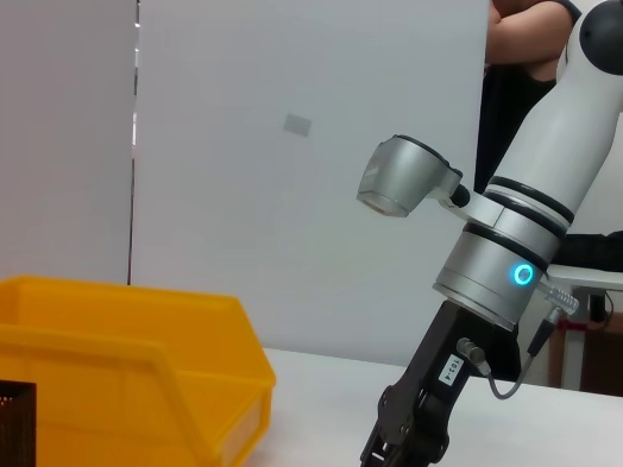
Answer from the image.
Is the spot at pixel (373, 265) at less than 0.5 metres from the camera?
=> no
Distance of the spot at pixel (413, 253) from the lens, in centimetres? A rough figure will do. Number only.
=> 82
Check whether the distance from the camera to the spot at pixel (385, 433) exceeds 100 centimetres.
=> no
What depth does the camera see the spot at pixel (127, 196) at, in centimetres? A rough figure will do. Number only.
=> 87
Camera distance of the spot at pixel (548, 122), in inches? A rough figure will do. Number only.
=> 19
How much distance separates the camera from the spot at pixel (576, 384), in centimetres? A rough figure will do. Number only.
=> 220
